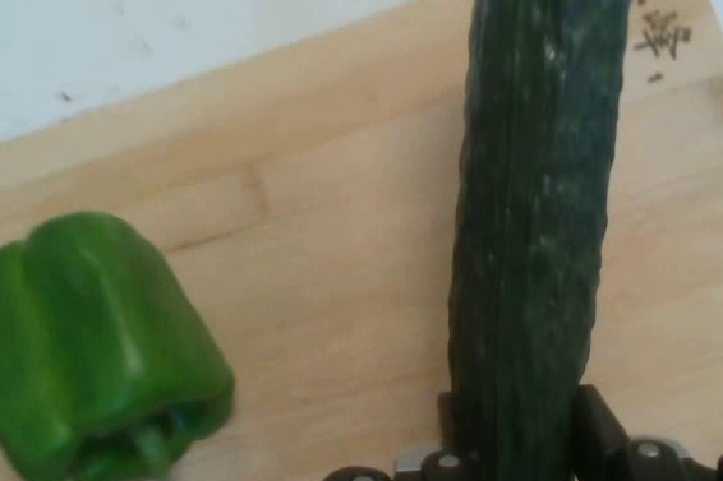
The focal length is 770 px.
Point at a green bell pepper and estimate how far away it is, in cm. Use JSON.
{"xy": [92, 351], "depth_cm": 22.9}
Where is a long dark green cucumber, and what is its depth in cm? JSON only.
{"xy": [533, 230], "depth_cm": 16.5}
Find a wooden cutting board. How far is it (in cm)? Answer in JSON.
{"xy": [328, 255], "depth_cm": 28.5}
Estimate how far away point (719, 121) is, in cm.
27.0
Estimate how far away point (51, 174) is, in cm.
31.6
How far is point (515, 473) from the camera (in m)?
0.173
